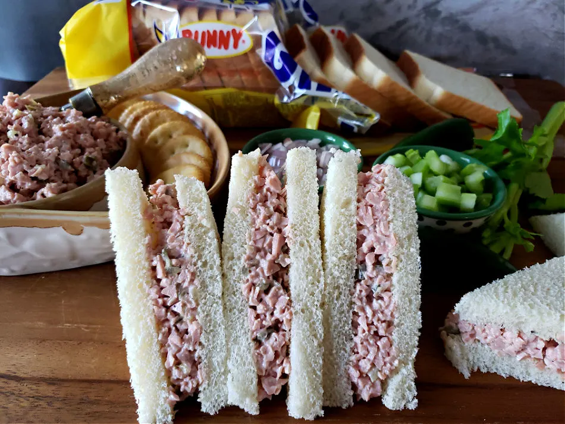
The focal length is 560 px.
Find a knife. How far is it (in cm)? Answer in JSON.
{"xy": [143, 77], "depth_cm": 31.2}
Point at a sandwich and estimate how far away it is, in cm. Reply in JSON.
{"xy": [274, 282], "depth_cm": 23.9}
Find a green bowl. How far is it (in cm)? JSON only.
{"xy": [460, 217], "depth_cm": 27.9}
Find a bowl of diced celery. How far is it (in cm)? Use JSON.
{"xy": [448, 186], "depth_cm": 29.0}
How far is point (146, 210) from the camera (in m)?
0.239
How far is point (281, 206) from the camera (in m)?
0.247
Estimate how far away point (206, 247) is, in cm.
24.0
